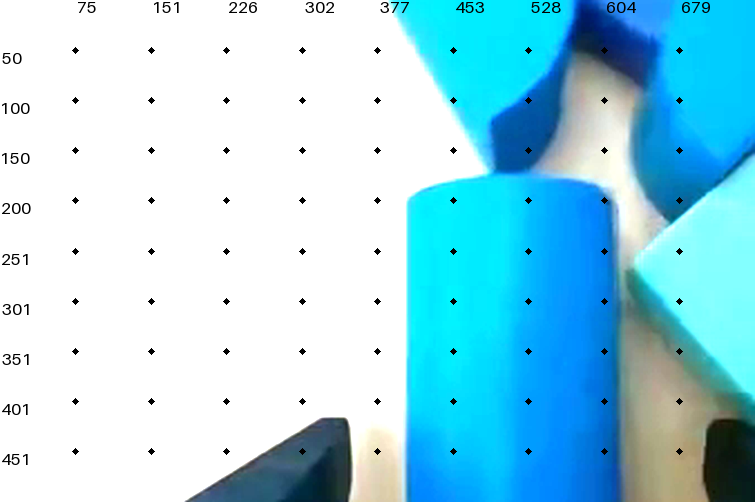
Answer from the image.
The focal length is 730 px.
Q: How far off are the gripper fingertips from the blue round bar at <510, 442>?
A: 21 mm
